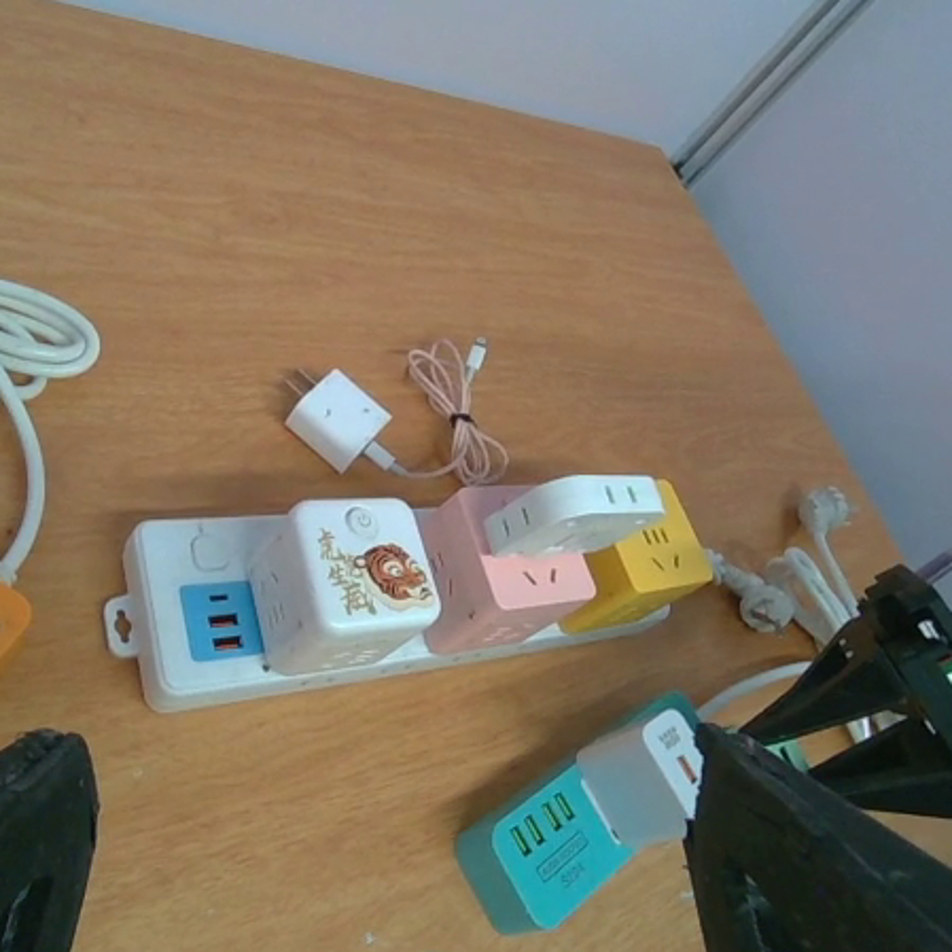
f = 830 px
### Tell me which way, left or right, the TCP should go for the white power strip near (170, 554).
Confirmed: left.

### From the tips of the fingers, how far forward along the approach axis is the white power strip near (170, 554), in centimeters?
Around 23.4 cm forward.

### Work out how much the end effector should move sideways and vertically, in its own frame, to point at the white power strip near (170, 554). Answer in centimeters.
Shift 9.6 cm left and 11.0 cm down.

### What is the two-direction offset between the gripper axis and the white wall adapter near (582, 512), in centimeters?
Go 7.1 cm right and 7.5 cm down.

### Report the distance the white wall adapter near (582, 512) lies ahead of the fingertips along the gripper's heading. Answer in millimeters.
The white wall adapter near (582, 512): 209 mm.

